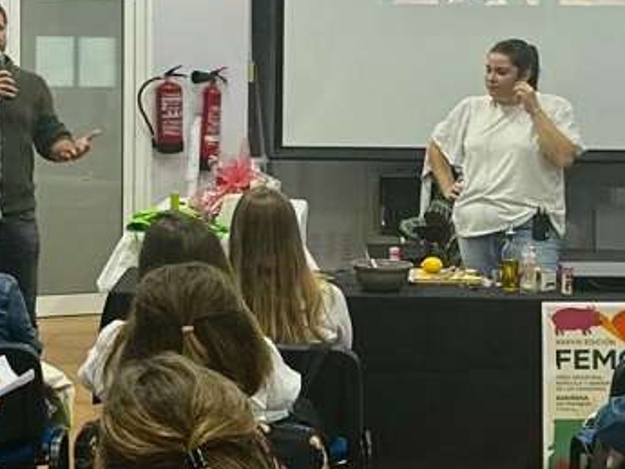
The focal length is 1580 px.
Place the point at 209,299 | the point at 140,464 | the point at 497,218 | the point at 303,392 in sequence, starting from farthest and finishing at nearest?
the point at 497,218, the point at 303,392, the point at 209,299, the point at 140,464

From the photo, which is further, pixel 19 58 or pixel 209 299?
pixel 19 58

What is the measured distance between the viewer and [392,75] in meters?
8.66

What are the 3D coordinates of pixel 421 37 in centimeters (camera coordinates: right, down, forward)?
(60, -108, 863)

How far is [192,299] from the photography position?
2988 millimetres

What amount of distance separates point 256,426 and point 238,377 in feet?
4.19

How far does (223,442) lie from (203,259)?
2.12 metres

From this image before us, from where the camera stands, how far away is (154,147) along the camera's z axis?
852 centimetres

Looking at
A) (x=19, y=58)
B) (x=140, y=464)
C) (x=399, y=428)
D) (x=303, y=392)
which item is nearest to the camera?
(x=140, y=464)

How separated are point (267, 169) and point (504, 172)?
3.00 meters

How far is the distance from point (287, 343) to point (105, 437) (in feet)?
7.71

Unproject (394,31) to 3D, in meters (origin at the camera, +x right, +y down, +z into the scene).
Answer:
(0.45, -1.11, 8.63)

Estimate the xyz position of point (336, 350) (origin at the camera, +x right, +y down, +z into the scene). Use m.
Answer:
(0.06, 0.28, 3.87)

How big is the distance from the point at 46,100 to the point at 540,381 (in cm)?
232

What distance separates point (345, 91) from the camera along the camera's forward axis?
8.69 m

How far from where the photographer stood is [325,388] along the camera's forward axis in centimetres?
387

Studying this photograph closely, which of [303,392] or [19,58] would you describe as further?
[19,58]

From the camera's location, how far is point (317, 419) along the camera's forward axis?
3.66m

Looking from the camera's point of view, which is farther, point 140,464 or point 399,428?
point 399,428

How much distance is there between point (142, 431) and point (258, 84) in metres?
7.37

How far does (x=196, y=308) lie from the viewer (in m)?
2.99

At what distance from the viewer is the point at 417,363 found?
4954 mm

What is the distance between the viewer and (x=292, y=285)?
413 cm
